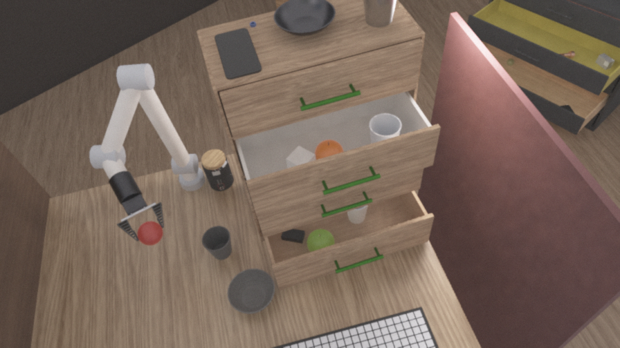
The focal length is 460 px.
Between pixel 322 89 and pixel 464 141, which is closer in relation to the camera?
pixel 322 89

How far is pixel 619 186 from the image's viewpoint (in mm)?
2375

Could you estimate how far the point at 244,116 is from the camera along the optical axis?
979mm

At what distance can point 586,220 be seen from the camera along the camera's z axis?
1.003 metres

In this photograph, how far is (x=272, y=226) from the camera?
45.94 inches

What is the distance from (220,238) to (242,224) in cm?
8.5

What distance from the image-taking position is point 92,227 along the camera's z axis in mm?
1440

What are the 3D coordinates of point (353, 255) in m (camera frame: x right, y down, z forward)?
(0.117, 0.216, 1.230)

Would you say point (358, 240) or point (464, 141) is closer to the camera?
point (358, 240)

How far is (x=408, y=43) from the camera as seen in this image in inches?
38.34

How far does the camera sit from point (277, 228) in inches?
46.40

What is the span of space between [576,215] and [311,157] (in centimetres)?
60.9

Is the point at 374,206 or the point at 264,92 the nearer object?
the point at 264,92

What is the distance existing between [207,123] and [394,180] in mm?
1945

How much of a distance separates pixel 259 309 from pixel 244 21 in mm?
710

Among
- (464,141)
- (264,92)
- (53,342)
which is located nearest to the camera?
(264,92)

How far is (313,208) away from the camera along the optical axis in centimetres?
116.1

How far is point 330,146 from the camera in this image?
1.090 meters

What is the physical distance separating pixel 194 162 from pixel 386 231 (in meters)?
0.635

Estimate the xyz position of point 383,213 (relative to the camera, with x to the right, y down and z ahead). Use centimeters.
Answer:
(21.9, 11.8, 137.6)

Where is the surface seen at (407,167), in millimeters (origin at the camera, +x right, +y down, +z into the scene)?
(231, -15, 1089)

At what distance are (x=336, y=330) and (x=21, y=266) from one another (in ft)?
2.870

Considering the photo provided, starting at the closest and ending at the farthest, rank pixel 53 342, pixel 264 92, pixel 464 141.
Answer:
pixel 264 92, pixel 53 342, pixel 464 141
